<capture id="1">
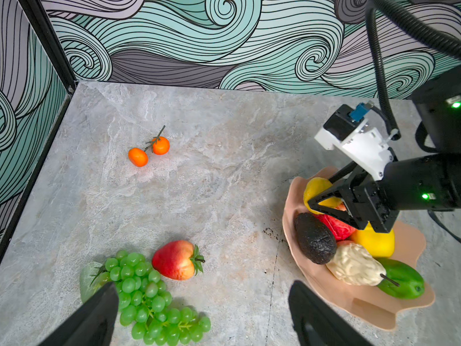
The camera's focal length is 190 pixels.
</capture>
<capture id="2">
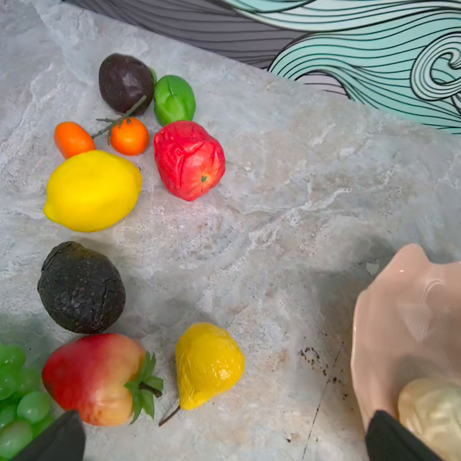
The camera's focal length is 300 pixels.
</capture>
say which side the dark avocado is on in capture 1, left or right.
Right.
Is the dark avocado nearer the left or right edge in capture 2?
Left.
